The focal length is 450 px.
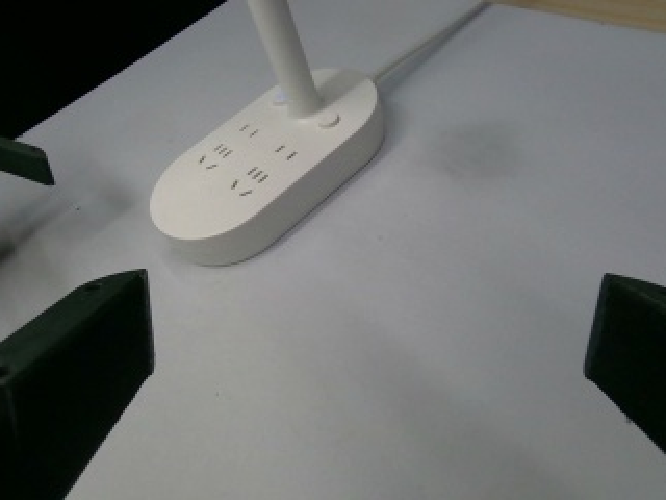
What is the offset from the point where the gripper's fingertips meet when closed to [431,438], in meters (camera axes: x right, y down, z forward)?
(0.037, 0.076, 0.086)

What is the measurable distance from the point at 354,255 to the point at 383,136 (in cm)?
10.5

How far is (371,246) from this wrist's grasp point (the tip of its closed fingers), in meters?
0.158

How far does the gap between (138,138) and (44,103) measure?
1.051 feet

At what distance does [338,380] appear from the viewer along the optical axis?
0.226 metres

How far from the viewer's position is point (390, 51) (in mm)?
391

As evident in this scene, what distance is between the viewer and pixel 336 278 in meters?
0.264

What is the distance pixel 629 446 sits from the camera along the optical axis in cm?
17.8

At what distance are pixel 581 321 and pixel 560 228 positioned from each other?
0.182ft

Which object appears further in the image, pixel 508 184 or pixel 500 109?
pixel 500 109

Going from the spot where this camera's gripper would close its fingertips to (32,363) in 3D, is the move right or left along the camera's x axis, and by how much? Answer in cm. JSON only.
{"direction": "left", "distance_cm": 4.7}

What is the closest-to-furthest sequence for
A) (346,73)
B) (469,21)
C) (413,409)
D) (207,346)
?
(413,409) < (207,346) < (346,73) < (469,21)

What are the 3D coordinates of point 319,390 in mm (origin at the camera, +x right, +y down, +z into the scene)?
(-7, 70, 226)

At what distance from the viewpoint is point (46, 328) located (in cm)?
6.9

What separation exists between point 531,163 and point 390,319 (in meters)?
0.132

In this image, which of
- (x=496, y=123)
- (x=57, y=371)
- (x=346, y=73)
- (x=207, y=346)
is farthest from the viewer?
(x=346, y=73)

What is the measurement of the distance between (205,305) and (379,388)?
12.2cm

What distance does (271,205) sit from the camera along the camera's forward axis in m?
0.273

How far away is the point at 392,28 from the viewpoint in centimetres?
41.3

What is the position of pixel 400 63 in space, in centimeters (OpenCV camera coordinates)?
(5.4, -14.9, 36.3)

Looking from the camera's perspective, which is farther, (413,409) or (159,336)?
(159,336)

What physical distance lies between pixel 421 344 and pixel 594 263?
95 millimetres

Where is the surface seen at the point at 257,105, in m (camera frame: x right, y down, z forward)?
(-0.057, -0.109, 0.340)

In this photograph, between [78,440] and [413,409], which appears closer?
[78,440]

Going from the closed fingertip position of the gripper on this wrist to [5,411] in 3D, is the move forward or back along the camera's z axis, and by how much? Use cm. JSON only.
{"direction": "back", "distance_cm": 5.6}

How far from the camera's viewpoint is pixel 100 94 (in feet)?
1.627

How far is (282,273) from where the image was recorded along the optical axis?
10.87 inches
